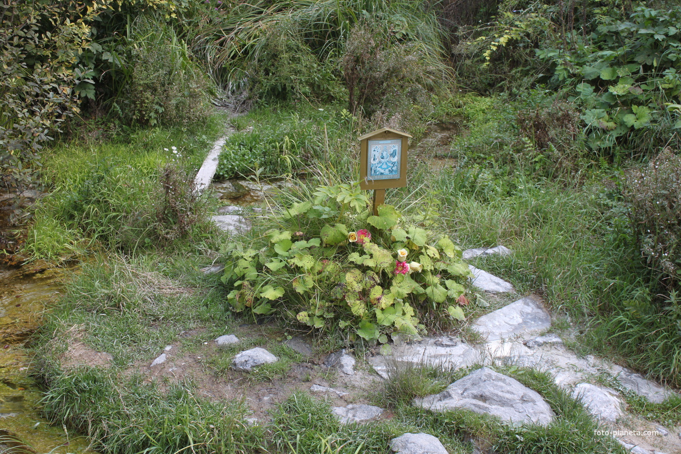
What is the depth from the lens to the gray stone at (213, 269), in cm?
413.7
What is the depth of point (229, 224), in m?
4.918
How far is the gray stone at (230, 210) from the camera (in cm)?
531.2
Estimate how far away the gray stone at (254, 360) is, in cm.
311.1
